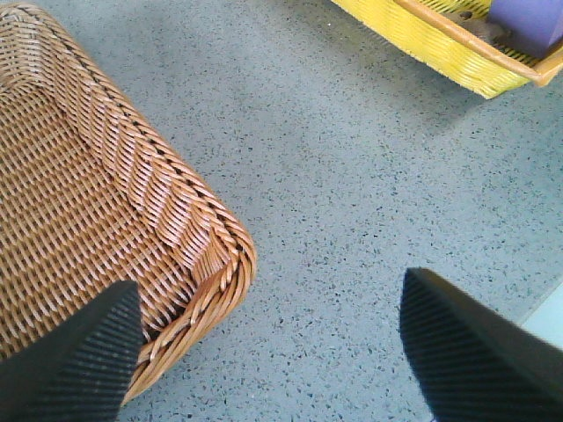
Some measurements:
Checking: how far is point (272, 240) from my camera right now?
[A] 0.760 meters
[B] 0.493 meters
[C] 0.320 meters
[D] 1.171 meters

[C]

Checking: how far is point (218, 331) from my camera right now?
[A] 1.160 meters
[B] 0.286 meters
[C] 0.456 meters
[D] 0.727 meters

[B]

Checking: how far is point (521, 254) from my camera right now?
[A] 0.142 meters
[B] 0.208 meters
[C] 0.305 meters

[C]

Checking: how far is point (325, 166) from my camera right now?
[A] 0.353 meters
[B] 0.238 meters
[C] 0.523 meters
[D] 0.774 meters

[A]

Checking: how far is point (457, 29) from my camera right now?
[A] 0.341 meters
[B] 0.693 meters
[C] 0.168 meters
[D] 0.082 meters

[A]

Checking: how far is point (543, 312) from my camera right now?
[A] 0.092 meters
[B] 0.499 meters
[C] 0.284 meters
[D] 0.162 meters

[C]

